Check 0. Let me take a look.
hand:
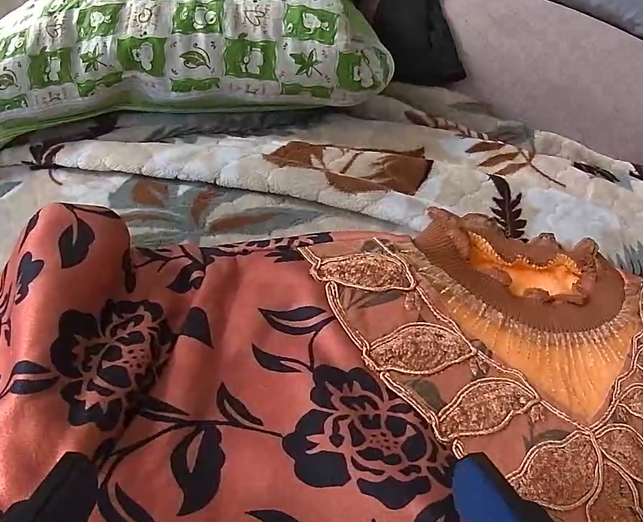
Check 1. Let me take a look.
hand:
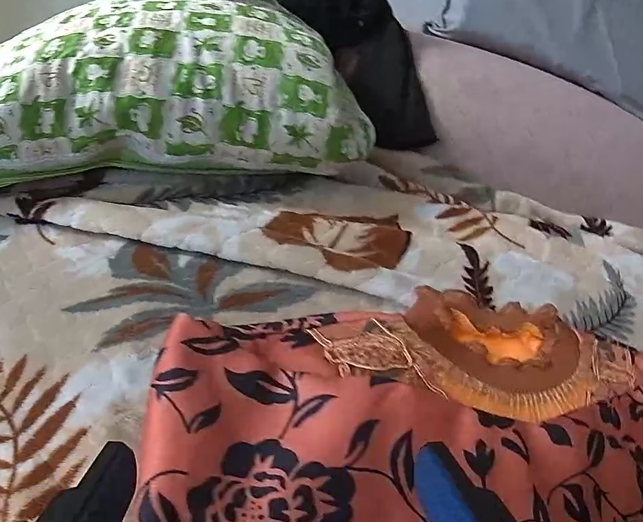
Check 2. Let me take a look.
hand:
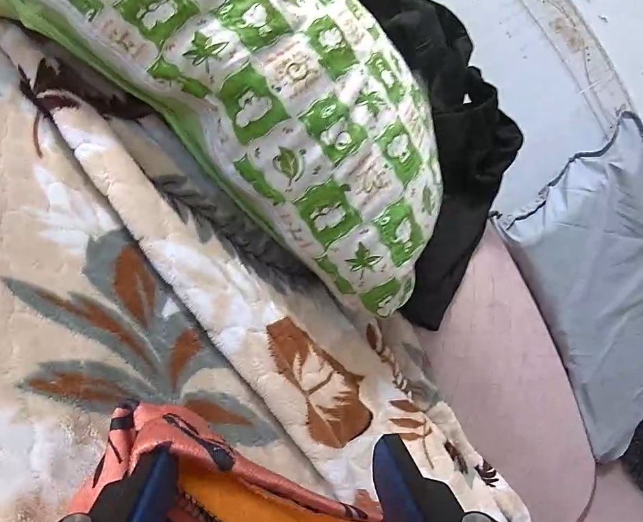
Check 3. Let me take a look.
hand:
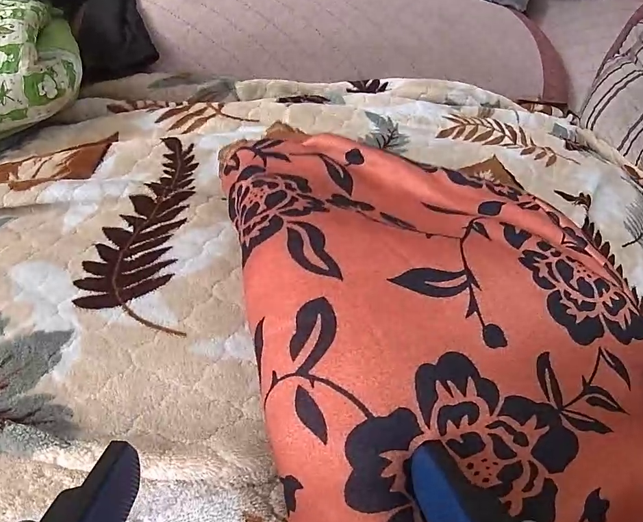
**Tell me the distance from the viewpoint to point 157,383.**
About 17.9cm.

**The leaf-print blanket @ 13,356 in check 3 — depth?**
Maybe 17.3cm.

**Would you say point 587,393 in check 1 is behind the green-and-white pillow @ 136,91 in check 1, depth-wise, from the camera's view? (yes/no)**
No.

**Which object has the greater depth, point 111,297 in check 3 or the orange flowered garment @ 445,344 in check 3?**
Point 111,297 in check 3 is farther.

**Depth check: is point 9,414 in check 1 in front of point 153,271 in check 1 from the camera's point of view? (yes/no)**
Yes.

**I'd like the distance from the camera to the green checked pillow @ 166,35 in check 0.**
Somewhere near 31.4cm.

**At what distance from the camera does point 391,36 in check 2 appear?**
Depth: 36.0cm.

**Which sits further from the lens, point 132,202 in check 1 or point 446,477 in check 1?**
Point 132,202 in check 1, it's more distant.

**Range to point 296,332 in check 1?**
Looks like 26.0cm.

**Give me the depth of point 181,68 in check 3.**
The camera is 46.7cm from point 181,68 in check 3.

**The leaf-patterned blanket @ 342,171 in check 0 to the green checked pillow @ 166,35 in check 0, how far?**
About 19.7cm, straight-line.

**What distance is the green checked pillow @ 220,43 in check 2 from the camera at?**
Roughly 24.1cm.

